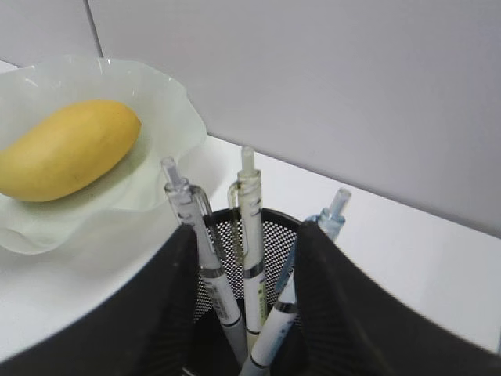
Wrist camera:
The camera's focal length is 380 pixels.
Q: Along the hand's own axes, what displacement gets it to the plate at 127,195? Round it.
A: left: 10 cm / down: 7 cm / forward: 18 cm
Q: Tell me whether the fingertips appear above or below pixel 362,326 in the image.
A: above
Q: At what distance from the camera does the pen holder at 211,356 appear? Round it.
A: approximately 22 cm
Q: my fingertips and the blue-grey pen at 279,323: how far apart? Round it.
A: approximately 5 cm
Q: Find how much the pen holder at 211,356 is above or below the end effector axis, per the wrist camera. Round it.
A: down: 11 cm
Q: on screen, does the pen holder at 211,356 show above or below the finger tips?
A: below
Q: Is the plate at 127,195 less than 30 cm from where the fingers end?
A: yes
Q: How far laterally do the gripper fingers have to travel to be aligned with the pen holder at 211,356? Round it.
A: left: 2 cm
